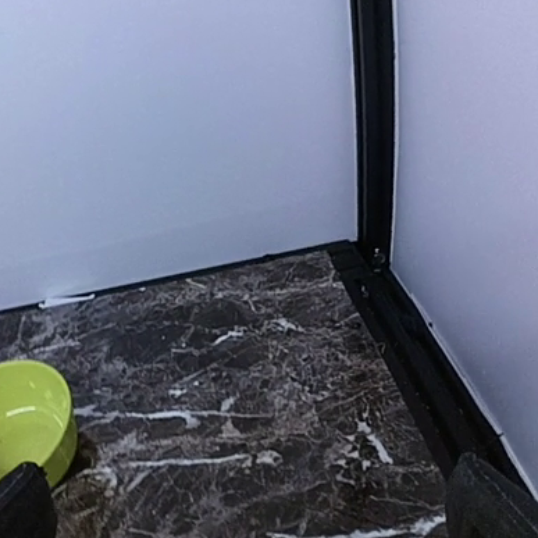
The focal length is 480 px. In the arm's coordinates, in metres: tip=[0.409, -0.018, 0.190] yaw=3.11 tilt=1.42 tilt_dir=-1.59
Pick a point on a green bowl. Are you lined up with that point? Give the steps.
Green bowl: at (7, 419)
Where the gripper would land if it went straight down: below the picture
Error right in the picture ~ -0.207 m
Error up in the picture ~ 0.145 m
Picture right, in the arm's axes = (cos(yaw), sin(yaw)) = (cos(3.11), sin(3.11)) = (-1.000, 0.032)
Picture up, in the arm's axes = (-sin(yaw), cos(yaw)) = (-0.032, -1.000)
Move = error right * picture right + error up * picture up = -0.207 * (-1.000, 0.032) + 0.145 * (-0.032, -1.000) = (0.202, -0.152) m
Goal = tip + move = (0.409, -0.018) + (0.202, -0.152) = (0.611, -0.170) m
Length of the move = sqrt(0.202**2 + (-0.152)**2) = 0.253 m
Lined up (within 0.02 m)? 0.253 >= 0.02, so no
